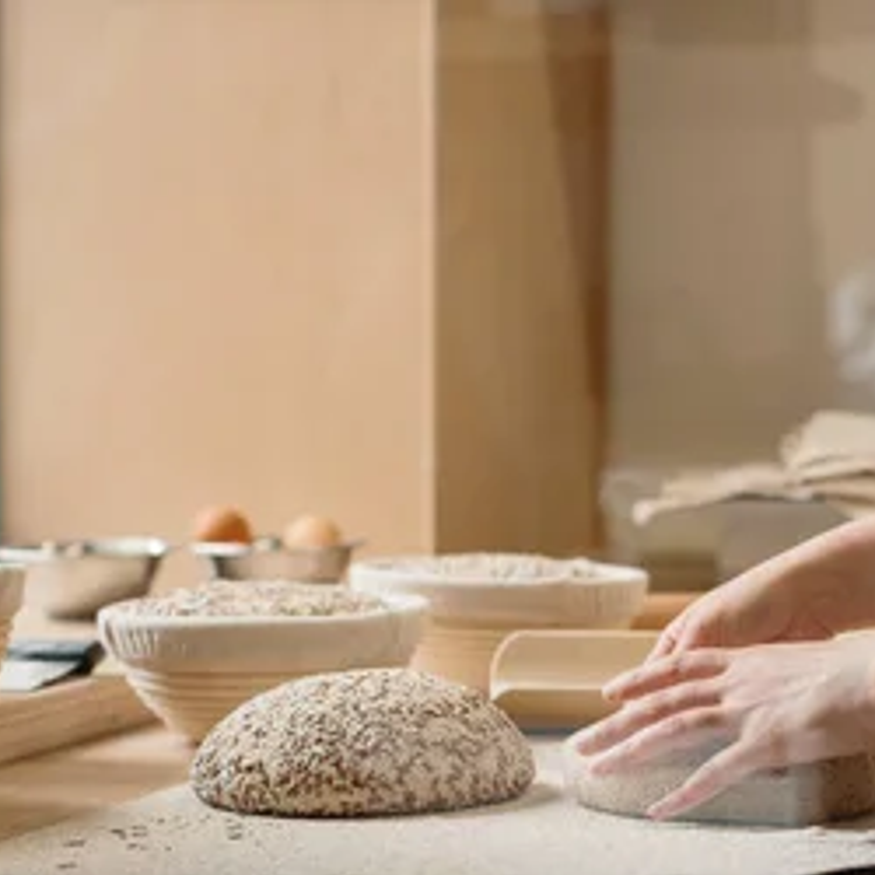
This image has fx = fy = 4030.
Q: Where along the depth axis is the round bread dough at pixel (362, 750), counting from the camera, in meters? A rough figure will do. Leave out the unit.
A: 2.5
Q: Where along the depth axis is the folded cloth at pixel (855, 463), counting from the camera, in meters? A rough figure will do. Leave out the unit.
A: 2.6
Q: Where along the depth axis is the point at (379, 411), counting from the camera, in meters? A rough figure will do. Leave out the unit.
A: 2.8
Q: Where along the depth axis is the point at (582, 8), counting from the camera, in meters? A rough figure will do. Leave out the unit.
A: 2.6
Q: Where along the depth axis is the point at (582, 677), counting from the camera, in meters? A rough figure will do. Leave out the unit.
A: 2.6
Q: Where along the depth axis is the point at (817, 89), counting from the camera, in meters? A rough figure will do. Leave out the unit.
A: 2.5
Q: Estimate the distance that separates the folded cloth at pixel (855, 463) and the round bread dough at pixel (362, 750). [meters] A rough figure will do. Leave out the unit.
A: 0.4
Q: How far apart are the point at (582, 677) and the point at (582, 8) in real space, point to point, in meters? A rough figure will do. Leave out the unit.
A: 0.4
